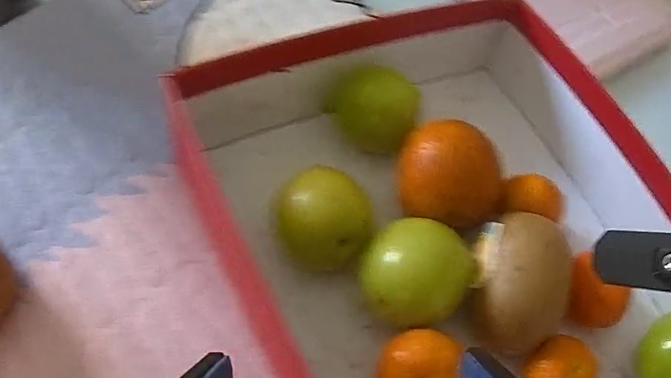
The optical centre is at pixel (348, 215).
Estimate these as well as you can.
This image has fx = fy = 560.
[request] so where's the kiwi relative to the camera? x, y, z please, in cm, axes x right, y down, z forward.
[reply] (8.0, 2.4, 23.9)
